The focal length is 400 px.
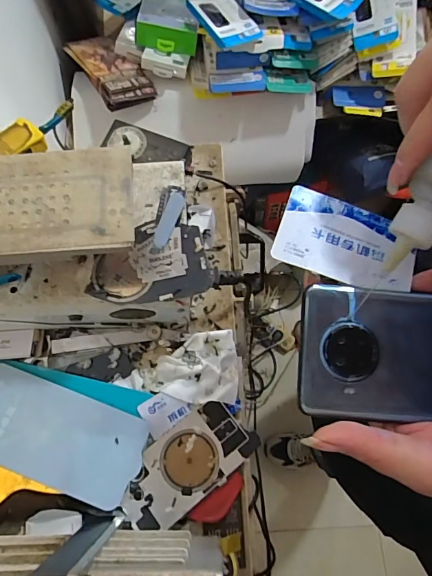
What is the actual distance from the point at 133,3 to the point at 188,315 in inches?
37.67

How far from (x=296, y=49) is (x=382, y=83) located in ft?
0.788

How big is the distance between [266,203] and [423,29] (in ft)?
1.990

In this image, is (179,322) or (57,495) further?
(179,322)

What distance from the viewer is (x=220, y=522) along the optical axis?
1.184 feet

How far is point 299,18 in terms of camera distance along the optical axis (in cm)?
89.9

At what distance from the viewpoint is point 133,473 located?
35.0 cm

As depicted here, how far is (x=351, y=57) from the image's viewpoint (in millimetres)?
943

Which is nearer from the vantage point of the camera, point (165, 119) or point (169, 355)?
point (169, 355)

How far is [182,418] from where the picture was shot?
37.5cm

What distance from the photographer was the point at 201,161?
453 mm

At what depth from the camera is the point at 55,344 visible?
0.385 meters

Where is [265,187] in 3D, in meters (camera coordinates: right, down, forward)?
(0.138, -0.281, 1.121)

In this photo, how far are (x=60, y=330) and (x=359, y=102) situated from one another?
0.933 metres

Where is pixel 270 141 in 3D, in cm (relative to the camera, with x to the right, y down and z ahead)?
(13.7, -36.8, 99.9)

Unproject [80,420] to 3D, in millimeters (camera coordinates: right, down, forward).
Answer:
(-123, 120, 361)

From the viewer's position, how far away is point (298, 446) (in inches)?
50.20

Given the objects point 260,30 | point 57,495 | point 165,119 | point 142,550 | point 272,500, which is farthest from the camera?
point 272,500

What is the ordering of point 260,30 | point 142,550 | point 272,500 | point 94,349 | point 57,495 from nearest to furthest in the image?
point 142,550 < point 57,495 < point 94,349 < point 260,30 < point 272,500

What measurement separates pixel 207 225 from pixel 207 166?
7.5 centimetres

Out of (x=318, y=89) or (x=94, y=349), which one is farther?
(x=318, y=89)

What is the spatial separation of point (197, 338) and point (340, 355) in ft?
0.600

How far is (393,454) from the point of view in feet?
0.681
